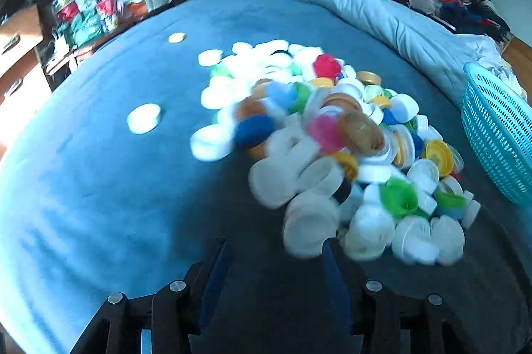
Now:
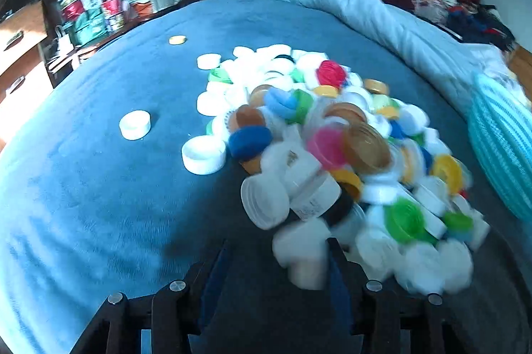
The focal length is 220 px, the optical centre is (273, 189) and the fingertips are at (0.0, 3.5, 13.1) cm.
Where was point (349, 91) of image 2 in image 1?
[343, 83]
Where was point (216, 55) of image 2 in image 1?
[218, 51]
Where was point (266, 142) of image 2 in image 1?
[270, 130]
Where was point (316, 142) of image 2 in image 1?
[315, 129]
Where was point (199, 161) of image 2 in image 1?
[207, 149]
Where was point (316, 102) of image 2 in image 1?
[314, 93]
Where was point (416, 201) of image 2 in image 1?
[408, 181]
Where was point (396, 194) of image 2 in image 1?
[390, 174]
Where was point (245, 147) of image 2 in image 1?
[250, 135]
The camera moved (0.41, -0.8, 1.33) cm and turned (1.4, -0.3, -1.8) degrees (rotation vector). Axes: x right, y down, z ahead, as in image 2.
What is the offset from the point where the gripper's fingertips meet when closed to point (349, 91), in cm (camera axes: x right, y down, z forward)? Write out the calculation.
Same point in image 1: (343, 83)
Lens distortion: too large to triangulate
Estimated depth ≈ 17.9 cm
Right of the camera ≈ 6.9 cm
Down from the camera ≈ -8.9 cm
Offset = (right, down, depth) − fingertips = (6.9, -8.9, 17.9) − (0.0, 3.5, 13.1) = (6.9, -12.4, 4.8) cm
Between the fingers? no
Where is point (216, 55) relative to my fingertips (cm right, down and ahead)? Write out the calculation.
Same point in image 1: (218, 51)
Lens distortion: too large to triangulate
Estimated depth ≈ 24.5 cm
Right of the camera ≈ -7.5 cm
Down from the camera ≈ -17.7 cm
Offset = (right, down, depth) − fingertips = (-7.5, -17.7, 24.5) − (0.0, 3.5, 13.1) = (-7.5, -21.2, 11.4) cm
Between the fingers? no
